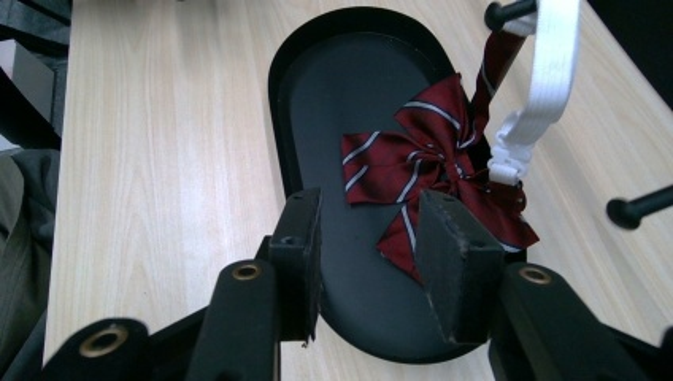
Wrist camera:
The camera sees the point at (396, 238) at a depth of 26 cm.
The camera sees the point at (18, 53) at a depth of 111 cm.
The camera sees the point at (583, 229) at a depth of 26 cm.
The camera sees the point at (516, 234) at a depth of 22 cm.
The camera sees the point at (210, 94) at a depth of 33 cm.
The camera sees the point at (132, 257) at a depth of 27 cm.
